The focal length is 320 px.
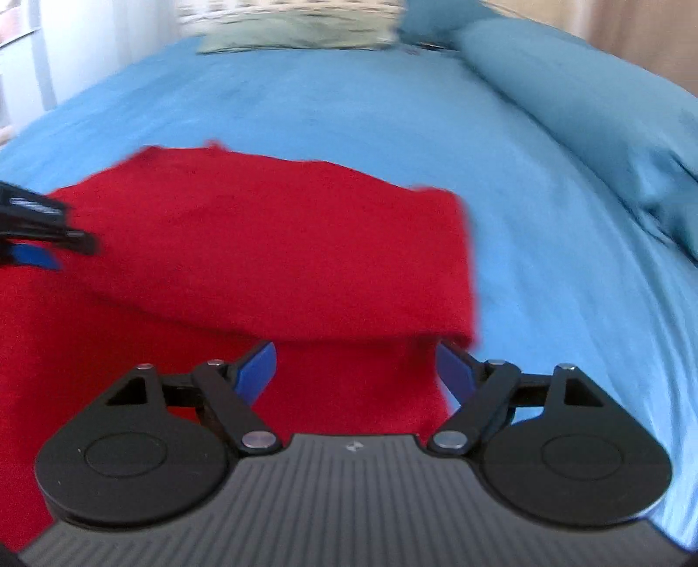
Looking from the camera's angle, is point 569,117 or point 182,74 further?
point 182,74

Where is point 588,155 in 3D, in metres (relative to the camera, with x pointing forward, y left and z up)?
(0.322, -0.305, 0.155)

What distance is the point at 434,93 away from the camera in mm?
484

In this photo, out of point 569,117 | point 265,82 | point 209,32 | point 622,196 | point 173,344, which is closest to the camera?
point 173,344

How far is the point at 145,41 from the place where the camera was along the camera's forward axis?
3.240 feet

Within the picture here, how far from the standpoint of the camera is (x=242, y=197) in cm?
23.8

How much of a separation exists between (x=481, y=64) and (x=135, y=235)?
80.5 centimetres

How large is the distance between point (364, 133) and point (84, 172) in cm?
35.4

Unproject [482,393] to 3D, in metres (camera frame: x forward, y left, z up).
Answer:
(0.075, -0.033, -0.030)

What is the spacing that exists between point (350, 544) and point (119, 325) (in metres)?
0.182

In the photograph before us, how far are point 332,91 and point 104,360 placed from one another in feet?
1.597

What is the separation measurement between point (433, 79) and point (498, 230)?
0.493 m

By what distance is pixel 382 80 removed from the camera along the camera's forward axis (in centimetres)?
53.3

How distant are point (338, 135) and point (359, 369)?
0.271 m

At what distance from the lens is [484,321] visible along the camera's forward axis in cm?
17.9

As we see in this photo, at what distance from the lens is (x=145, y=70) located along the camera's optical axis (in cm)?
67.2

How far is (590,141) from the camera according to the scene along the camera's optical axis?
0.310 meters

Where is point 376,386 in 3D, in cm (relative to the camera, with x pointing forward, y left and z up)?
(15.2, -1.1, -5.5)

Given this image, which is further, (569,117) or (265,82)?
(265,82)

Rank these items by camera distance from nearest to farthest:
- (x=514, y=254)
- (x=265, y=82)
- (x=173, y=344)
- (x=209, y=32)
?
(x=173, y=344), (x=514, y=254), (x=265, y=82), (x=209, y=32)

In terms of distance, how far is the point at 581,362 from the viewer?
158 mm

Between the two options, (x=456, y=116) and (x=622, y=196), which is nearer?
(x=622, y=196)

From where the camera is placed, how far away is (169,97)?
478 mm
